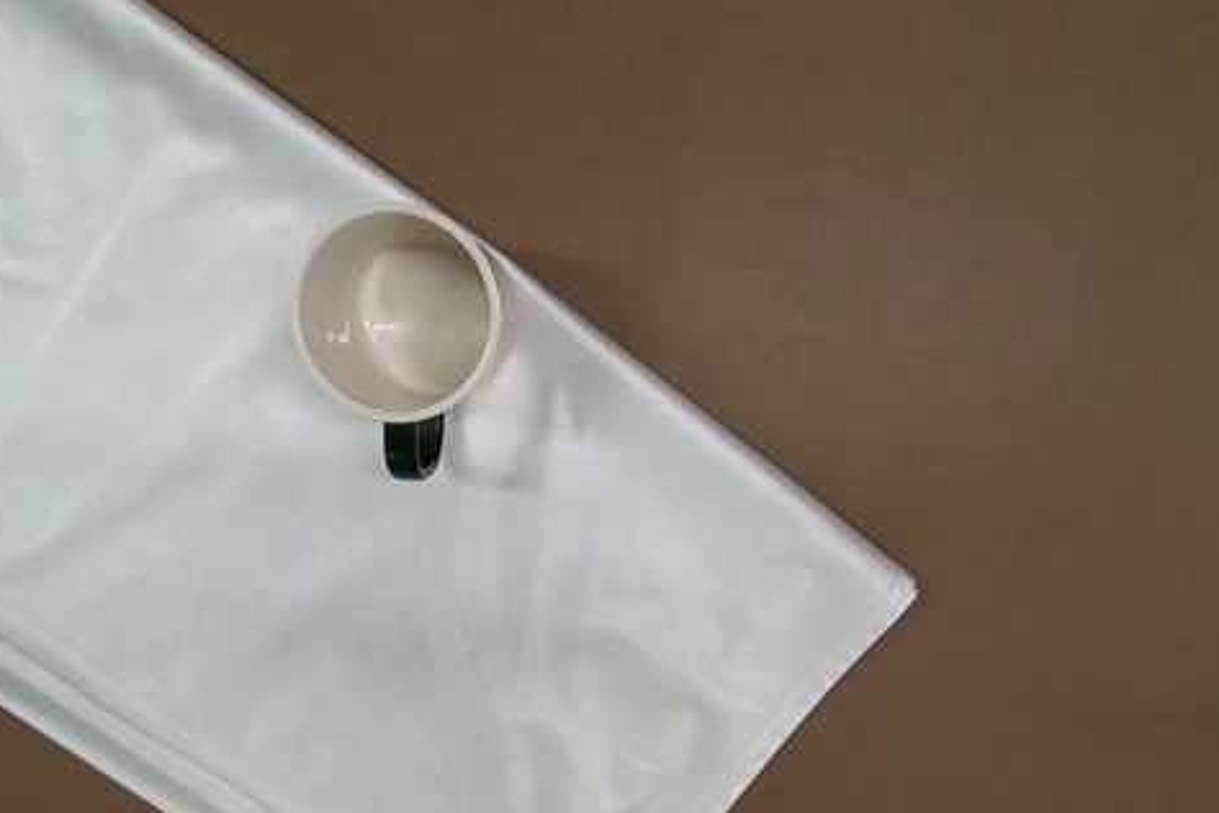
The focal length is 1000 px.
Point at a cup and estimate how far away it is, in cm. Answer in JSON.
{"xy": [397, 294], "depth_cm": 51.9}
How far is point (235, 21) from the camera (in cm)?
50.0
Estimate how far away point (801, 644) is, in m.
0.547
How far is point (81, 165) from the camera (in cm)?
50.7
